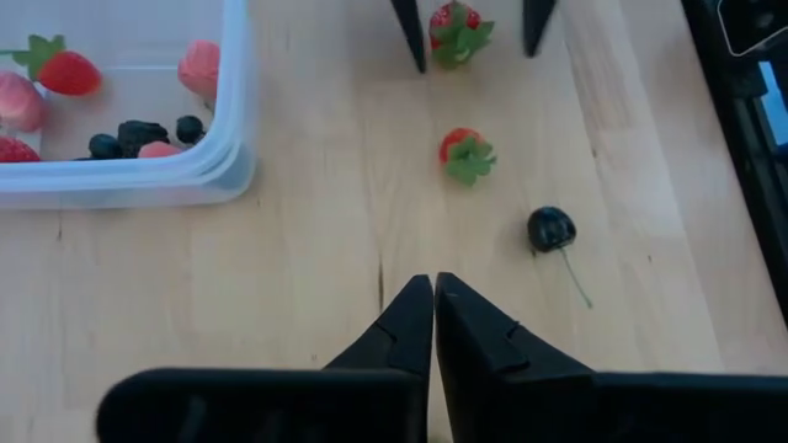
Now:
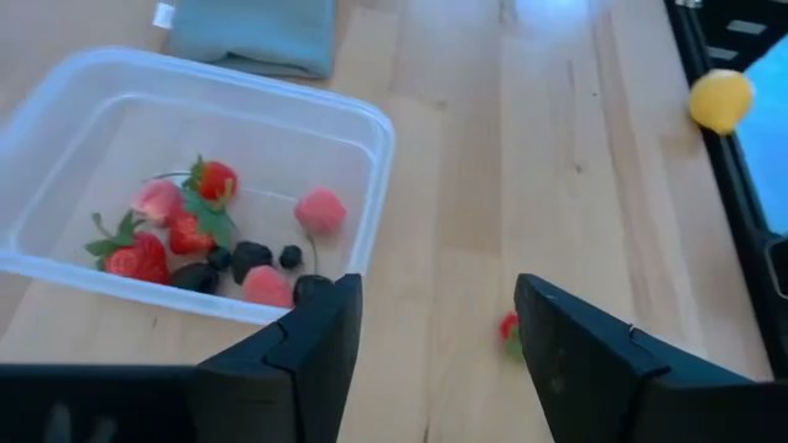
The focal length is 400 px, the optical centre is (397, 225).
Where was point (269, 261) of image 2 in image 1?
[163, 138]
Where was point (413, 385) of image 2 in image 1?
[357, 232]
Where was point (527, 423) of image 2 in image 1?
[483, 242]
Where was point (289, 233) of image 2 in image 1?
[182, 103]
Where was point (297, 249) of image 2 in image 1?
[194, 119]
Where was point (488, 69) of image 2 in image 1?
out of view
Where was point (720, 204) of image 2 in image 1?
out of view
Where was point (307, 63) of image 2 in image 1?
out of view
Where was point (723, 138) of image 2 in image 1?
out of view
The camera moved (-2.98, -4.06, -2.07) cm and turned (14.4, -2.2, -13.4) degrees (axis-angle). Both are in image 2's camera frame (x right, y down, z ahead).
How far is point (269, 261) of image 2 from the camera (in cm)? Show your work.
Match in image 1: (163, 138)
Lens distortion: small
With the camera's turn undone = (163, 138) rotated by (-14.4, 2.2, 13.4) degrees = (205, 193)
Shift in y = 193 − 261 = -68 px
Pixels from centre = 193 − 225 = -32 px
Depth = (focal length × move down − pixels from centre × move ahead) / shift = (400 × (-4.06) − (-32) × (-2.07)) / (-68) = (-1624 − 66.24) / (-68) = -1690.24 / (-68) = 24.9 cm
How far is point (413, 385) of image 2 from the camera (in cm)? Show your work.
Match in image 1: (357, 232)
Lens distortion: small
With the camera's turn undone = (357, 232) rotated by (-14.4, 2.2, 13.4) degrees = (359, 326)
Shift in y = 326 − 385 = -59 px
Pixels from centre = 326 − 225 = 101 px
Depth = (focal length × move down − pixels from centre × move ahead) / shift = (400 × (-4.06) − 101 × (-2.07)) / (-59) = (-1624 − (-209.07)) / (-59) = -1414.93 / (-59) = 24.0 cm
